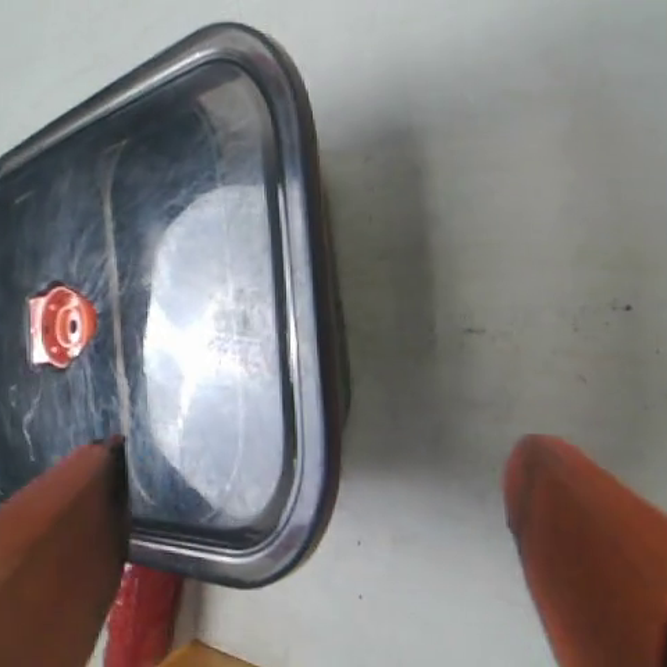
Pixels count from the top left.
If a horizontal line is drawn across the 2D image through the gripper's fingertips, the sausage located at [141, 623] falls below it.
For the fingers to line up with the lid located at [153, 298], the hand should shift 5 centimeters to the left.
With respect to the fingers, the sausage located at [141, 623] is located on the left.
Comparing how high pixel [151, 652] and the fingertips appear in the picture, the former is lower.
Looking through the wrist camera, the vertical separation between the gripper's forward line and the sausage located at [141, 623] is 17 centimeters down.
